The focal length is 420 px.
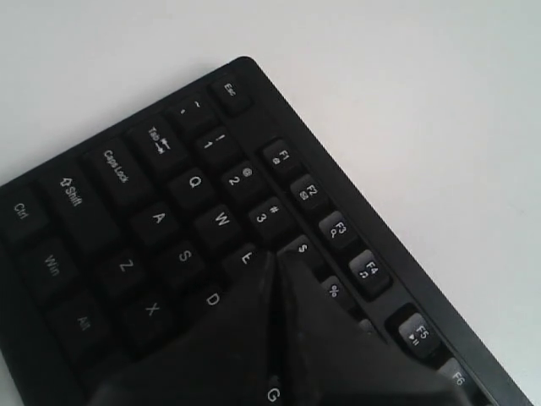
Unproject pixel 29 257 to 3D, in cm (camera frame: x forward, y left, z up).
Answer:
(15.5, 8.9, -2.6)

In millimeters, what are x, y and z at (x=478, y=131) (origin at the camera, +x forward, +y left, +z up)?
(216, -107, 28)

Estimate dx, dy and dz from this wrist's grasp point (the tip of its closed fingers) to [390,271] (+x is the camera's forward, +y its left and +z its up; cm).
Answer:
(4.5, -4.6, 0.0)

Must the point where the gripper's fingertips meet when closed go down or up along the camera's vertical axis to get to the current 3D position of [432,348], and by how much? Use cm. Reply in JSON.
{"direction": "down", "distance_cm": 2.6}

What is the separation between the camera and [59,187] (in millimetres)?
163

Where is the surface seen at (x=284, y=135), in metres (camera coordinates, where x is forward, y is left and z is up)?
(0.181, -0.006, 0.022)

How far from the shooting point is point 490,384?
15.3 centimetres

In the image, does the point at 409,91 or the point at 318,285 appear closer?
the point at 318,285

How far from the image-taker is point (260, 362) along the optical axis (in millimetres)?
62

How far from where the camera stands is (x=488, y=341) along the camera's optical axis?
0.179 meters

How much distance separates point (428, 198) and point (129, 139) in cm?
13.8

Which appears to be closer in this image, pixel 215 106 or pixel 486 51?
pixel 215 106

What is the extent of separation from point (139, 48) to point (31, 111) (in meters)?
0.058

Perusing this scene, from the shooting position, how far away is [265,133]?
0.593ft

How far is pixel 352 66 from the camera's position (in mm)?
221

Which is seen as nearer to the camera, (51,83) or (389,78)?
(51,83)

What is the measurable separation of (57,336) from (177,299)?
0.043m

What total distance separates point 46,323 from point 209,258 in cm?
6.1

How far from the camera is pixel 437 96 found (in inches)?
8.68

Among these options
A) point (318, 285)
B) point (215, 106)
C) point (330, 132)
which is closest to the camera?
point (318, 285)

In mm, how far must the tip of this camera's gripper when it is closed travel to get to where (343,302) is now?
46

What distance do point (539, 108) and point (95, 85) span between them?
0.752ft

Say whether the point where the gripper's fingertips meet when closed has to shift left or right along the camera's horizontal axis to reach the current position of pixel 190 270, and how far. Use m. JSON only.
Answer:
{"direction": "left", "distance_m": 0.031}

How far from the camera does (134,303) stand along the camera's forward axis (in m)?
0.151

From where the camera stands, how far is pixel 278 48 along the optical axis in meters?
0.220

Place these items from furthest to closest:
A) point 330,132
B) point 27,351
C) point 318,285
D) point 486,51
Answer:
point 486,51, point 330,132, point 27,351, point 318,285

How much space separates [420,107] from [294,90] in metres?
0.066
